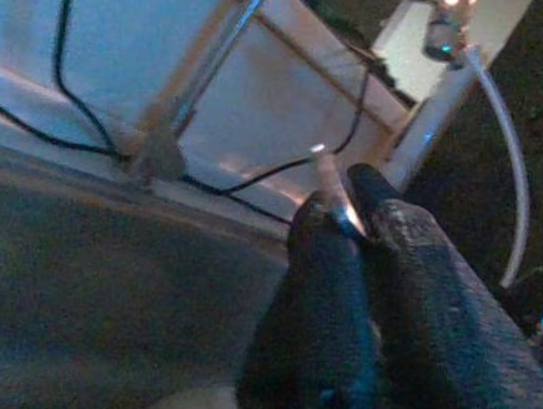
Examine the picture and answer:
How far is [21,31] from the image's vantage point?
1.294 feet

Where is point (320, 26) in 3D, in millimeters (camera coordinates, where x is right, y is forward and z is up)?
(52, 522, 186)

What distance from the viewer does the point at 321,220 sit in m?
0.080

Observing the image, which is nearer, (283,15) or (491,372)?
(491,372)

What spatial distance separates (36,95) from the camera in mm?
414

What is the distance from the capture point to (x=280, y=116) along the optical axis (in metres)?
0.582

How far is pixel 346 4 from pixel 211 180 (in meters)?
0.279

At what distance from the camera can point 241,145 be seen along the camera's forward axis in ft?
1.886

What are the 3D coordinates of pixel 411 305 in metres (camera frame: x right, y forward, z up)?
(0.018, 0.063, -0.013)

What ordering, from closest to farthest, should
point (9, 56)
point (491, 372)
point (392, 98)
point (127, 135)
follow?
point (491, 372) < point (9, 56) < point (127, 135) < point (392, 98)

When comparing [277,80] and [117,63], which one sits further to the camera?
[277,80]

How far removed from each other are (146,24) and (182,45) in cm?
4.1

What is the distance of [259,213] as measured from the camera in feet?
2.073

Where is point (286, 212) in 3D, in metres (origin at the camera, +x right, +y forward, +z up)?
(0.021, 0.672, -0.011)

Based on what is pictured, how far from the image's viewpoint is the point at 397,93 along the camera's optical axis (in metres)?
0.704

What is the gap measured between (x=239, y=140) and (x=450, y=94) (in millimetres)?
268

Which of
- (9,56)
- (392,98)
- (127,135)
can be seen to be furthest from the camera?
(392,98)

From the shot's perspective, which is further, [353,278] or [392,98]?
[392,98]

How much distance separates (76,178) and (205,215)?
140mm

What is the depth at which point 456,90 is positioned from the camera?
60.2 cm

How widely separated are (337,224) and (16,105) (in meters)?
0.392

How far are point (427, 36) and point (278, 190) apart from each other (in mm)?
341

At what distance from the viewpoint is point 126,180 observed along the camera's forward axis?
45.1cm
